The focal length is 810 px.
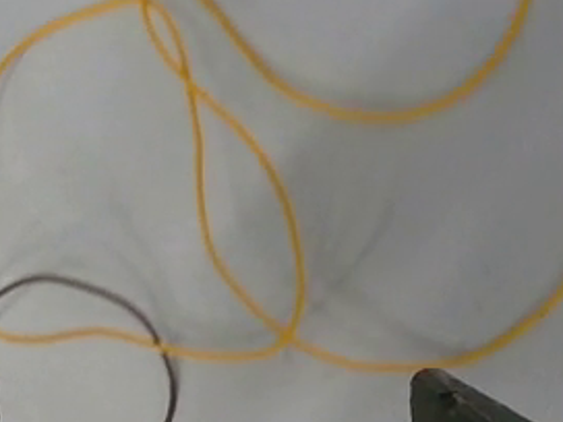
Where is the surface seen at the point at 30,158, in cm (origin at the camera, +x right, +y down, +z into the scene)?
(-8.0, -1.7, 25.3)

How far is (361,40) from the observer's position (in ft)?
0.762

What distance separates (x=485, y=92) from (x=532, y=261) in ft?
0.155

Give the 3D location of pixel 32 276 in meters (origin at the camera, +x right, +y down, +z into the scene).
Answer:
(-0.080, 0.021, 0.254)

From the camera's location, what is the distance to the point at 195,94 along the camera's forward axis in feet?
0.795

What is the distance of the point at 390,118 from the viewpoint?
0.231 m

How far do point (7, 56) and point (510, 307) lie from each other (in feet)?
0.554

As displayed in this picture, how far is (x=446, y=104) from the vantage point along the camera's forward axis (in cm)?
22.8

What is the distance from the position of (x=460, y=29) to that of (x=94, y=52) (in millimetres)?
107

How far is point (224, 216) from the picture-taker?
0.241 meters

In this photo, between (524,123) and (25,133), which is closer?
(524,123)

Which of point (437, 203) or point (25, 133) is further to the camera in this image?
point (25, 133)

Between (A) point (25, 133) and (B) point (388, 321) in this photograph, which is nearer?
(B) point (388, 321)

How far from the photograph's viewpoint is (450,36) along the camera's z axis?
228 millimetres

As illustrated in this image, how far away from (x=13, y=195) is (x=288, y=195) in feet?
0.294

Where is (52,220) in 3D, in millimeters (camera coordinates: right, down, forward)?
(-72, 3, 252)

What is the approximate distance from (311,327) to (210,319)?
31mm

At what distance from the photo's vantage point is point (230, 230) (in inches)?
9.47

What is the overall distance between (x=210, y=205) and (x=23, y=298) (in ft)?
0.229

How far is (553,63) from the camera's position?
0.223m

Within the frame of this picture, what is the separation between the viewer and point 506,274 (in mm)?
225
